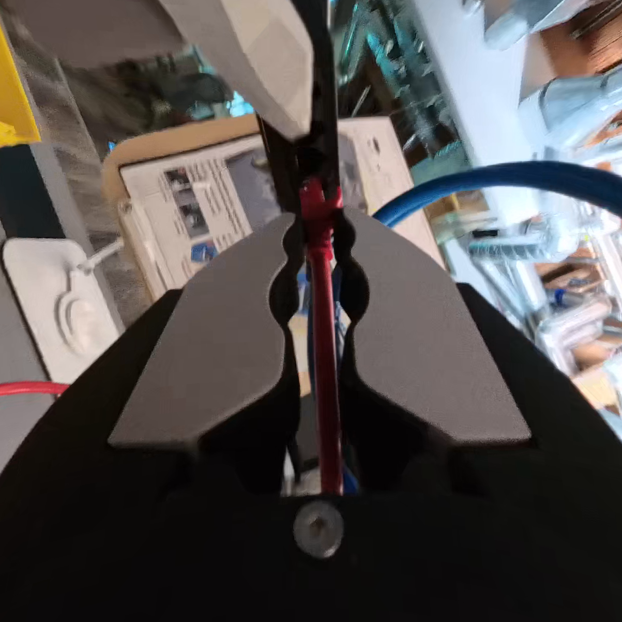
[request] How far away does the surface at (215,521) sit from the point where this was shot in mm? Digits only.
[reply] 57
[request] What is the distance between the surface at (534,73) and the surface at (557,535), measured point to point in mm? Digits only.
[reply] 3448
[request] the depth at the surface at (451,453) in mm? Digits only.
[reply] 67
